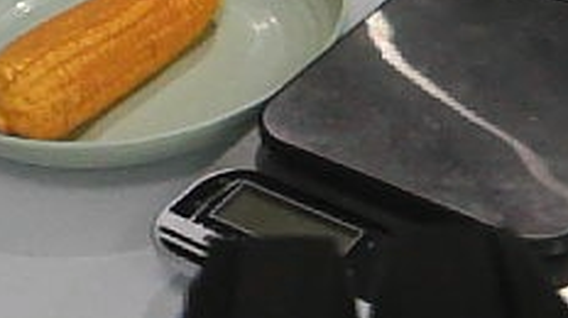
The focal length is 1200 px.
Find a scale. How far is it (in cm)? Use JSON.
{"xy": [485, 101], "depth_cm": 45.4}
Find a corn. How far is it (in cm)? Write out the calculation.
Position in the image: (62, 72)
Endpoints: (75, 5), (131, 92)
Span in pixels = √((131 - 75)² + (92 - 5)²) = 103 px
Physical span ≈ 4.4 cm
Distance = focal length · physical span / span in pixels = 1200 · 4.4 / 103 = 51.3 cm
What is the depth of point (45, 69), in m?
0.488
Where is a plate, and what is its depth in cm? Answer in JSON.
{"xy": [280, 15], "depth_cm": 57.4}
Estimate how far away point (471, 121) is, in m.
0.445
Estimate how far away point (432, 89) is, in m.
0.463
